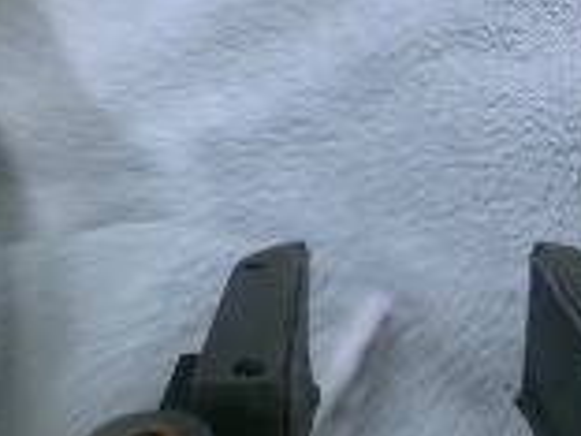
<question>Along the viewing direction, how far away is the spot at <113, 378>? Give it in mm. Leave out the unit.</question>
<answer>169</answer>
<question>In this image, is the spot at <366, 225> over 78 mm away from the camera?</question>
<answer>yep</answer>
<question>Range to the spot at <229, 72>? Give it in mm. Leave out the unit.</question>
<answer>207</answer>
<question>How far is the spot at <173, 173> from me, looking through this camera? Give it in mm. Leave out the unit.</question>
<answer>195</answer>
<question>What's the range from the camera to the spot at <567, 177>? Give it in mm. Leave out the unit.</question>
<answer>167</answer>
